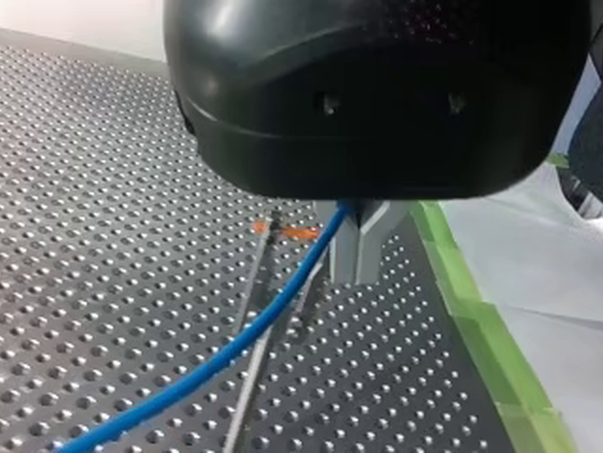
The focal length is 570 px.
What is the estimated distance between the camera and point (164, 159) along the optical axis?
0.588m

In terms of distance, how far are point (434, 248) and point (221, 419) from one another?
1.031ft

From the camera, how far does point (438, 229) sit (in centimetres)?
61.4

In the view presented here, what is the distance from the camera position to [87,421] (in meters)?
0.316

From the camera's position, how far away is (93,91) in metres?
0.681

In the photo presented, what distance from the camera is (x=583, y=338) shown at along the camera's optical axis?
513 mm

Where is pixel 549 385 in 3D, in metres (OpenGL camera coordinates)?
(0.194, -0.125, -0.442)

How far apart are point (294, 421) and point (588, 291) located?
396 mm

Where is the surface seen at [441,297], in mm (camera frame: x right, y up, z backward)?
(125, -63, -507)

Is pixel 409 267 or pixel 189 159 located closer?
pixel 409 267

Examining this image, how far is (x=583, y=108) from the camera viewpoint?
3.729 feet

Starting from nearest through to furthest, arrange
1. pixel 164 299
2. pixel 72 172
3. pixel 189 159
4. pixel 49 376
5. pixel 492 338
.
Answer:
1. pixel 49 376
2. pixel 164 299
3. pixel 492 338
4. pixel 72 172
5. pixel 189 159

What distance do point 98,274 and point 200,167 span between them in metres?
0.204

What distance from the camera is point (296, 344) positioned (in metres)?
0.408

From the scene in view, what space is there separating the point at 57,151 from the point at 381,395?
1.228ft

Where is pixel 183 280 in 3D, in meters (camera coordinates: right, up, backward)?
(-0.090, -0.041, -0.437)

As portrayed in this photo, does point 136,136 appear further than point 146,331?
Yes

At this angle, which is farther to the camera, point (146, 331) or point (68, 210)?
point (68, 210)

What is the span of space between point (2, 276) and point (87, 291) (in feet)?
0.181

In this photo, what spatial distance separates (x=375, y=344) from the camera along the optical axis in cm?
43.0

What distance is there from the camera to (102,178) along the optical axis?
20.81 inches

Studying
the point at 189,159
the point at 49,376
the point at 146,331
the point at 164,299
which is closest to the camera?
the point at 49,376

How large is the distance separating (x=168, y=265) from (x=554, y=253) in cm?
44.9
